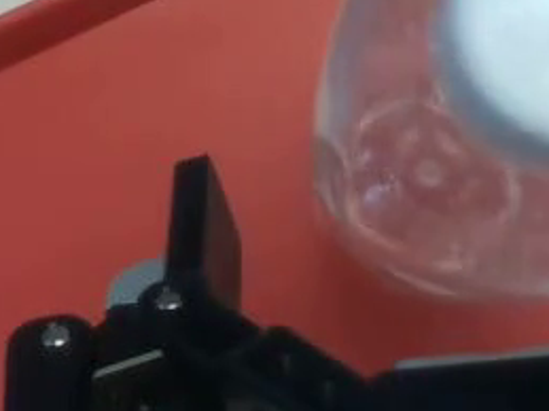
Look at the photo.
### In the actual world, the spot at [134, 261] is how far from the spot at [384, 361]?
About 7.8 cm apart.

### Please determine how far apart the spot at [64, 96] and the spot at [143, 198] are.
About 3.7 cm apart.

### Give me the range from the camera to the spot at [280, 206].
The depth is 37.4 cm.

### Please report the distance between the lens and the spot at [64, 96].
The camera is 38.0 cm from the spot at [64, 96].

